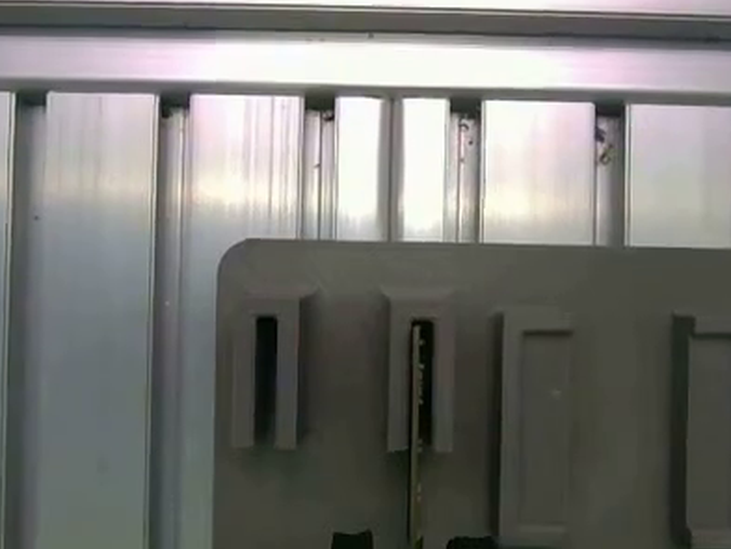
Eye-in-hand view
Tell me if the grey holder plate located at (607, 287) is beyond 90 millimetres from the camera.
yes
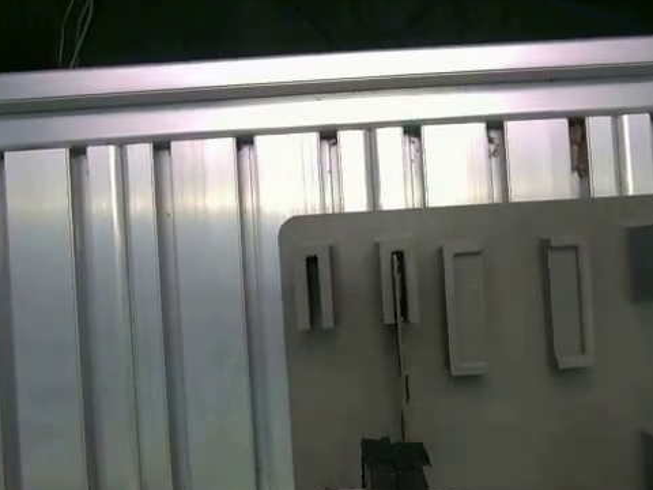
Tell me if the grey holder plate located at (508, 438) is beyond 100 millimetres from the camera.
yes
